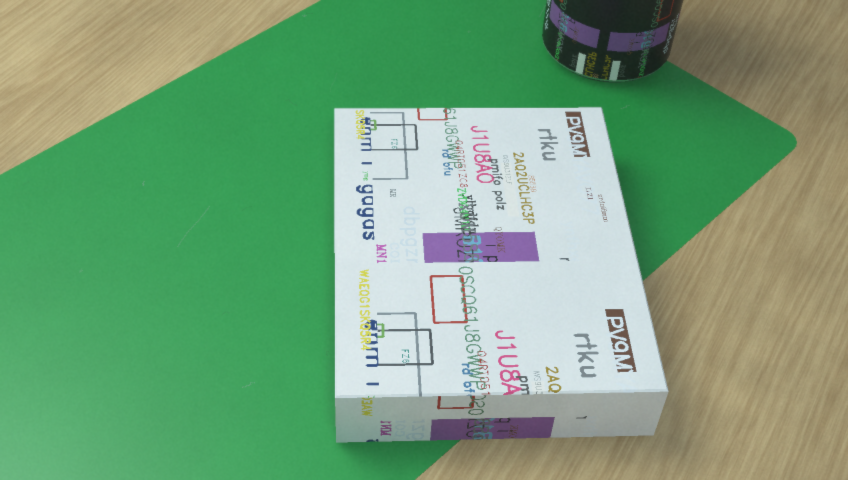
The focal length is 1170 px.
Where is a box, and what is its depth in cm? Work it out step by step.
Location: (487, 279)
Edges: (335, 275), (640, 274)
Apparent size = √((640 - 335)² + (275 - 274)²) = 305 px
Physical size ≈ 13.3 cm
Distance = focal length · physical size / apparent size = 1170 · 13.3 / 305 = 51.0 cm
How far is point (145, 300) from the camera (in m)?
0.53
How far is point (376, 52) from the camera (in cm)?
66.0
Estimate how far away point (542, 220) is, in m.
0.53
